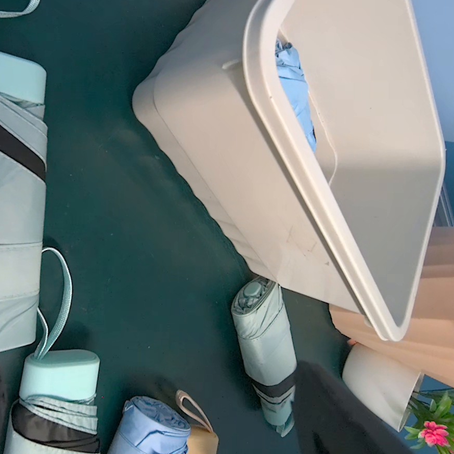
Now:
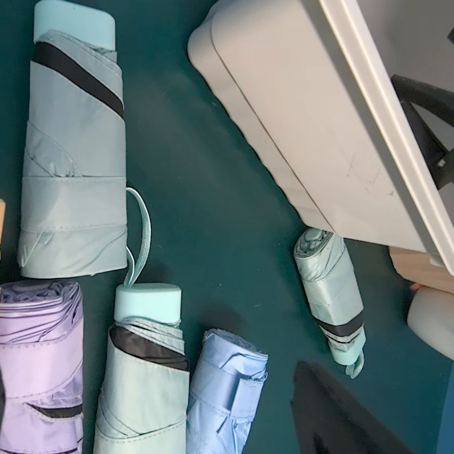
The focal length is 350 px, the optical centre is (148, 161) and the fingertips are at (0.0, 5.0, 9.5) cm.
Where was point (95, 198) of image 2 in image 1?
[1, 268]
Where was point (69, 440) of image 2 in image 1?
out of view
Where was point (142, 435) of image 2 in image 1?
out of view
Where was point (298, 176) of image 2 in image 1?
[242, 232]
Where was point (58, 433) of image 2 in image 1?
out of view
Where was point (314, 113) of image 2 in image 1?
[253, 186]
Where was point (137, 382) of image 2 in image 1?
out of view
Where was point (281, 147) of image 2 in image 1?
[225, 206]
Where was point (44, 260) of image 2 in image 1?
out of view
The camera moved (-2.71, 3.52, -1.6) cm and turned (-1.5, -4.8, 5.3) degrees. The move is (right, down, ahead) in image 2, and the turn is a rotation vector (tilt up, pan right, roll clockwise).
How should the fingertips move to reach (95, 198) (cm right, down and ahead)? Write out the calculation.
Match in image 1: (1, 268)
Lens distortion: small
Without the rotation = (1, 268) rotated by (1.5, 4.8, -5.3) degrees = (45, 266)
Parallax in y = 266 - 198 = 68 px
Pixels from centre = 266 - 161 = 105 px
Depth = (focal length · move down - pixels from centre · move ahead) / parallax = (350 · 3.52 - 105 · (-1.6)) / 68 = (1232 - (-168)) / 68 = 1400 / 68 = 20.6 cm
Right of the camera ≈ -3.1 cm
Down from the camera ≈ 2.0 cm
Offset = (right, down, depth) - fingertips = (-3.1, 2.0, 20.6) - (0.0, 5.0, 9.5) = (-3.1, -3.0, 11.1) cm
Between the fingers? no
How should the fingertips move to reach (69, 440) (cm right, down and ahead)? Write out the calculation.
Match in image 1: out of view, so can't triangulate
Estimated depth ≈ 20.5 cm
Right of the camera ≈ -4.6 cm
Down from the camera ≈ 15.3 cm
Offset = (right, down, depth) - fingertips = (-4.6, 15.3, 20.5) - (0.0, 5.0, 9.5) = (-4.6, 10.3, 11.0) cm
Between the fingers? no
